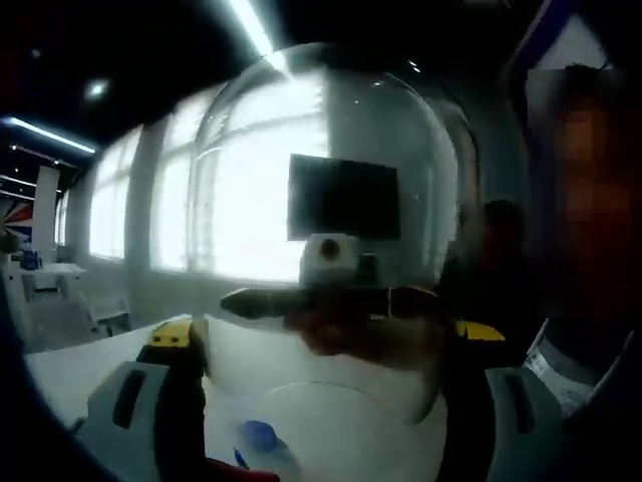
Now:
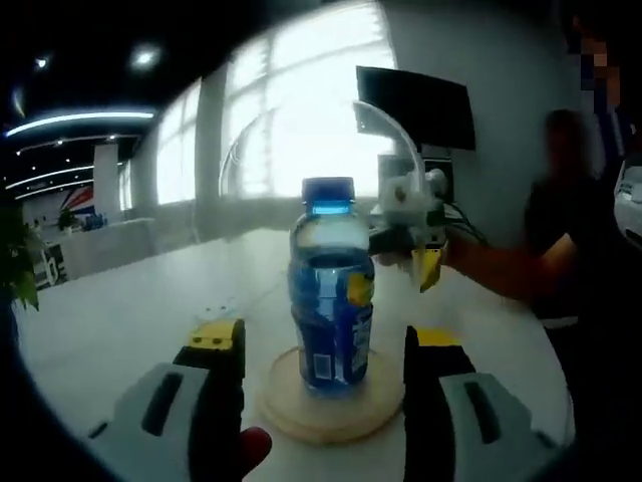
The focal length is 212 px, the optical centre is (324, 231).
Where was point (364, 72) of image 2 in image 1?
[297, 160]
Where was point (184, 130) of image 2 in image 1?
[119, 177]
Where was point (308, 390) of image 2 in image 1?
out of view
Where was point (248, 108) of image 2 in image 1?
[180, 173]
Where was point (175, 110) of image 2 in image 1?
[114, 153]
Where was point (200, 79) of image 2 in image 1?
[141, 127]
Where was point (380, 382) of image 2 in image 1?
out of view
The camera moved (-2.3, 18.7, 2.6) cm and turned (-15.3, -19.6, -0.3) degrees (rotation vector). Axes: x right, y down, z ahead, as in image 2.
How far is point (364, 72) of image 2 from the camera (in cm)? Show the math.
Same point in image 1: (297, 160)
Lens distortion: too large to triangulate
Depth: about 75.8 cm
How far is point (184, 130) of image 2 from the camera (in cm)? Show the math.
Same point in image 1: (119, 177)
Lens distortion: too large to triangulate
Depth: about 230.9 cm
